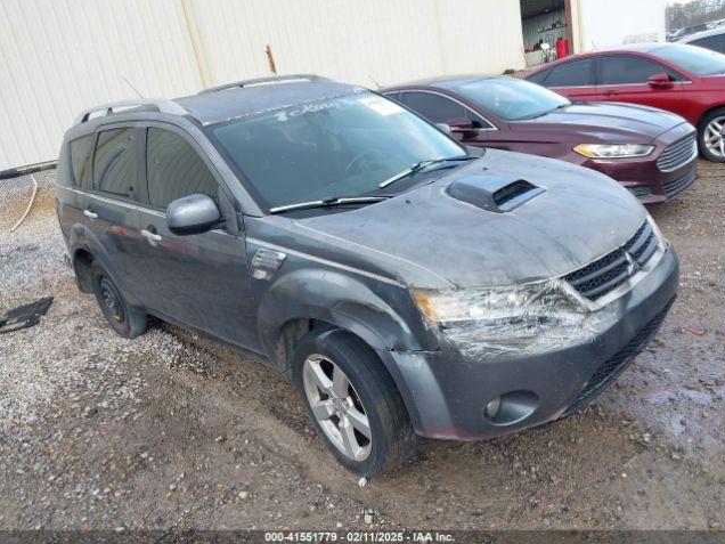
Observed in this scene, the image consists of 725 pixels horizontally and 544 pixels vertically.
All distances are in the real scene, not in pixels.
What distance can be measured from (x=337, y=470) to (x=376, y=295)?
3.53 feet

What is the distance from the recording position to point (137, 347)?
4.79m

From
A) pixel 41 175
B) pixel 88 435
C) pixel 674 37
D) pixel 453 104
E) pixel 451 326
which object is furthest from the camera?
pixel 674 37

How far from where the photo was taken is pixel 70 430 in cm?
375

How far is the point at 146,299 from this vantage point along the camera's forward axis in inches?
167

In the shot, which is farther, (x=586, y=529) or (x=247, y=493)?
(x=247, y=493)

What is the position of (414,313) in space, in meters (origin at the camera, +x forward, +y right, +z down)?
(2.40, 0.21, 0.16)

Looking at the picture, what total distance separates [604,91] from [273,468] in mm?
6985

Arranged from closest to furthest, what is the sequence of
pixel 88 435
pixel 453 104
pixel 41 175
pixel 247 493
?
pixel 247 493
pixel 88 435
pixel 453 104
pixel 41 175

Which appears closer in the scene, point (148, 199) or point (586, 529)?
point (586, 529)

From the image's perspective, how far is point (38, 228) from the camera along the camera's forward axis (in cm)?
940

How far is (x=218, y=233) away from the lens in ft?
10.5

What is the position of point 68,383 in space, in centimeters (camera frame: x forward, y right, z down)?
(432, -209, 79)

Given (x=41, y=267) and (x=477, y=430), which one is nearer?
(x=477, y=430)

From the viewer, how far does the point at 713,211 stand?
578 cm

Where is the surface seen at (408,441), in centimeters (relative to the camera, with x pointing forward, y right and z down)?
(272, 21, 76)

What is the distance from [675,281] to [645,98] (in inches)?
221

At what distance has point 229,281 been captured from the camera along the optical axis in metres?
3.23

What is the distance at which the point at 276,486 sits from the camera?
9.85 feet

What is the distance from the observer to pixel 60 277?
6.96 metres

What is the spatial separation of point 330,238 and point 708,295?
117 inches

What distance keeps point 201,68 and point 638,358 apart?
12501 millimetres

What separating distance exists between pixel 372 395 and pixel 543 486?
91cm
